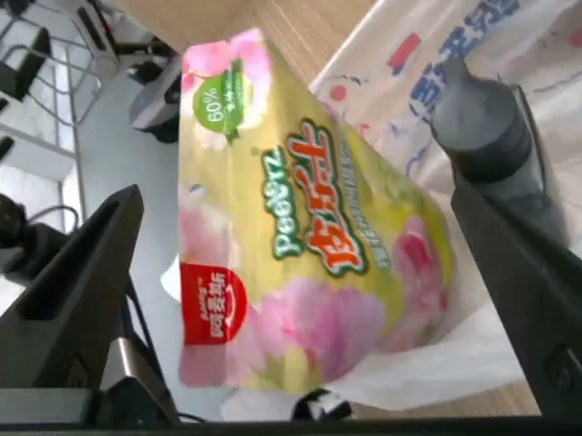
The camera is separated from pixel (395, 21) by 25.2 centimeters.
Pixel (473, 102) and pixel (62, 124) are 320.2 centimeters apart.
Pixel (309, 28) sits 43.2 centimeters from the camera.
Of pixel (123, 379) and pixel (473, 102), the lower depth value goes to pixel (473, 102).
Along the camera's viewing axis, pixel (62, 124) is 277.8 centimeters out.
